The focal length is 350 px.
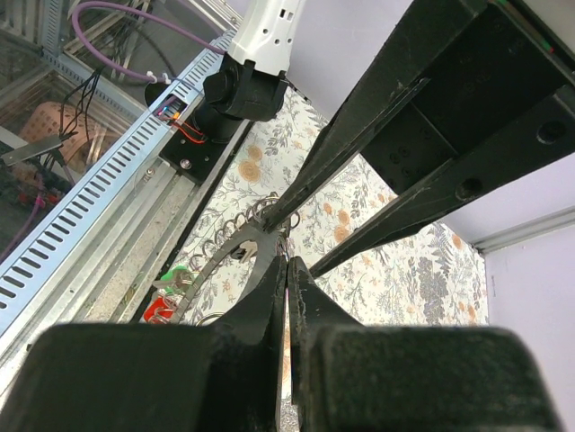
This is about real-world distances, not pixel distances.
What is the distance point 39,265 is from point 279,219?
307 millimetres

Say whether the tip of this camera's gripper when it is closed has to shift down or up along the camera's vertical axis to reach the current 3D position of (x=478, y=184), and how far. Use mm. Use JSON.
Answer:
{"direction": "up", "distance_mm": 33}

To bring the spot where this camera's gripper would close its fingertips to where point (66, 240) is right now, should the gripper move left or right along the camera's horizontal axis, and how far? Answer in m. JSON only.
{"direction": "left", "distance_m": 0.235}

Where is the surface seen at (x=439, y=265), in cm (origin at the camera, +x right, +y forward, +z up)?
(33.4, 78.6, -10.1)

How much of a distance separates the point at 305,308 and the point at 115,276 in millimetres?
353

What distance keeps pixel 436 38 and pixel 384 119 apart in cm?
3.4

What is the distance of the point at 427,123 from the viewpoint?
0.530ft

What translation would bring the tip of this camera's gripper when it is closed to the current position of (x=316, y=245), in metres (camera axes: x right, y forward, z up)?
(0.044, 0.433, -0.023)

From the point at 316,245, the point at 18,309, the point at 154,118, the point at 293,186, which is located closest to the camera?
the point at 293,186

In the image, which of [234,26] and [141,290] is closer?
[141,290]

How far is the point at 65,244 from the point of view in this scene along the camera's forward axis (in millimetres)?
364

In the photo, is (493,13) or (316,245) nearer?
(493,13)

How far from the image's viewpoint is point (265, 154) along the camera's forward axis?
1.947 feet

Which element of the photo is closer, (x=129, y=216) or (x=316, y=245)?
(x=129, y=216)

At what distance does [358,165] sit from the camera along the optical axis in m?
0.745

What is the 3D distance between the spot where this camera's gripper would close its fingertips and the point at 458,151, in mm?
90

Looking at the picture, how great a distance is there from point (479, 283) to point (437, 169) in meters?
0.835

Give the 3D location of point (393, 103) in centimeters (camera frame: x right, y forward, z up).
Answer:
(4.2, 14.2, 4.7)

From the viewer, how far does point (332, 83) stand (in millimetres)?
754

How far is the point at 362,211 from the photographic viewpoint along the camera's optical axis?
69.0cm

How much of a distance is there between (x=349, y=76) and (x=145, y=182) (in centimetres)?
49.0

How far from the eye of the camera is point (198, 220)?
1.543 ft

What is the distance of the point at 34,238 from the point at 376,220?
1.172 feet

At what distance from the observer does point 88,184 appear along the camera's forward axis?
0.401 meters

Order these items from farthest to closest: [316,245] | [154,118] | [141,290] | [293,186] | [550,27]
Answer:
1. [316,245]
2. [154,118]
3. [141,290]
4. [293,186]
5. [550,27]

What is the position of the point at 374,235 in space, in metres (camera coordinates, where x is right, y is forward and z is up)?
(0.036, 0.153, -0.007)

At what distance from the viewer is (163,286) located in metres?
0.398
